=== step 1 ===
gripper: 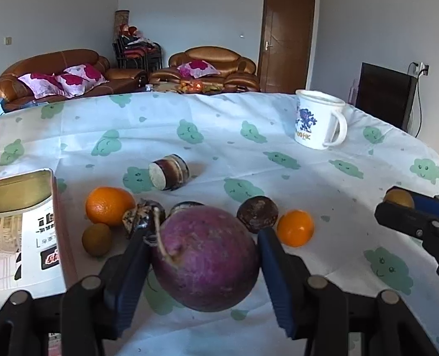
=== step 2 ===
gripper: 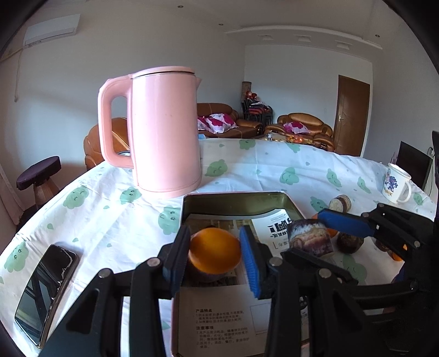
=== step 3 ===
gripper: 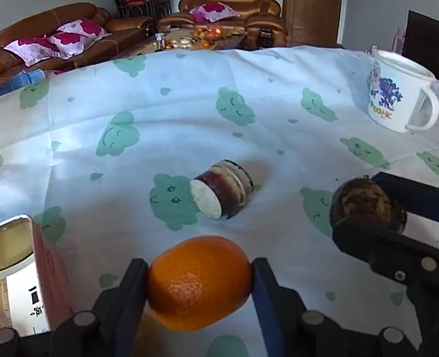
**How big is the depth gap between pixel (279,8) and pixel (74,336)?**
Approximately 314 centimeters

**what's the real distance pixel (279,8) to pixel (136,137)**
Approximately 380 centimeters

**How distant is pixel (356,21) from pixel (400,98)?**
Approximately 378 centimeters

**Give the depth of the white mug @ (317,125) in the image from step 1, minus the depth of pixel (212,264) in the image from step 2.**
33 centimeters

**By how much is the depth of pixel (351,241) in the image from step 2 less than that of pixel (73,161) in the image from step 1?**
17 centimeters

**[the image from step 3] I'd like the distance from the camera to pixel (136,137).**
Approximately 29 centimeters

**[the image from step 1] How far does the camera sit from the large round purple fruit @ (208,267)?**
Approximately 9 centimeters

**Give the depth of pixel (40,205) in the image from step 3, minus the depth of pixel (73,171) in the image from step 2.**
-139 centimeters

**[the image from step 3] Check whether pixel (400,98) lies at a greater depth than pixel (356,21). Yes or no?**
No

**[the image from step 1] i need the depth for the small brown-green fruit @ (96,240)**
Approximately 19 centimeters

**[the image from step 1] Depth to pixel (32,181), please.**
Approximately 22 centimeters

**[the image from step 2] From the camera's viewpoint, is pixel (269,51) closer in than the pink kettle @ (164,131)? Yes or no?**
No

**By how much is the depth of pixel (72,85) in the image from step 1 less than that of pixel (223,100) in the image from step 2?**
140 centimeters

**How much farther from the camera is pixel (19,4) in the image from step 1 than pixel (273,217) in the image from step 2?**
141 centimeters

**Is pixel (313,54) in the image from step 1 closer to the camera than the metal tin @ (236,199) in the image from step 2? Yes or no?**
No

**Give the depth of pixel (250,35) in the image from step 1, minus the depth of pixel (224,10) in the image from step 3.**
86 centimeters

